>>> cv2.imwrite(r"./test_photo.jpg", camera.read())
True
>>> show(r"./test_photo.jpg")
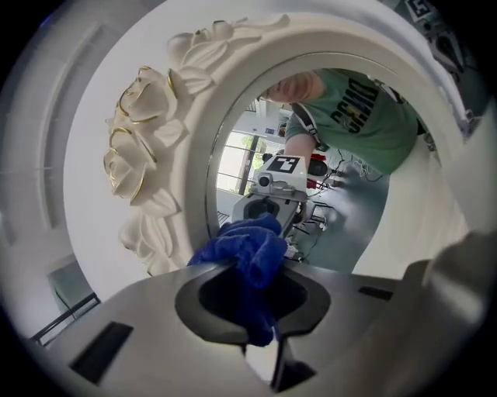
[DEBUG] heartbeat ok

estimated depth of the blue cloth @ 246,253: 90 millimetres.
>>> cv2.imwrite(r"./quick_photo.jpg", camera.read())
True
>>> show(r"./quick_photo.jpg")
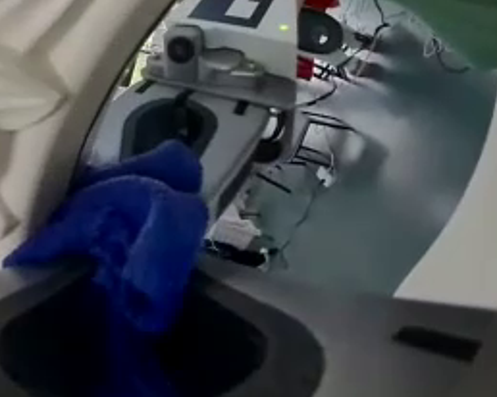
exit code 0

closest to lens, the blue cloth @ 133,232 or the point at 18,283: The point at 18,283.
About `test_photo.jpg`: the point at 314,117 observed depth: 439 millimetres.
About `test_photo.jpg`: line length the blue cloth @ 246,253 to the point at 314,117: 635 millimetres.
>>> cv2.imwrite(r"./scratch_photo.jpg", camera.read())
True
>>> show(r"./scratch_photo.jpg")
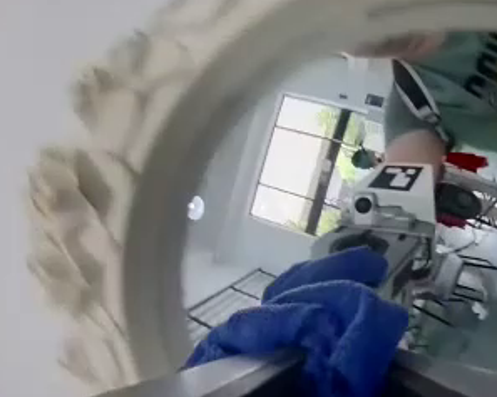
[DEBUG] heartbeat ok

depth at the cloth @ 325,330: 81 millimetres.
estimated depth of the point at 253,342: 91 millimetres.
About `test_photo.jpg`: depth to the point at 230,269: 80 millimetres.
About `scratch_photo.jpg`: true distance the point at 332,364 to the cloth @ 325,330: 13 millimetres.
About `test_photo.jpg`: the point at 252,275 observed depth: 81 millimetres.
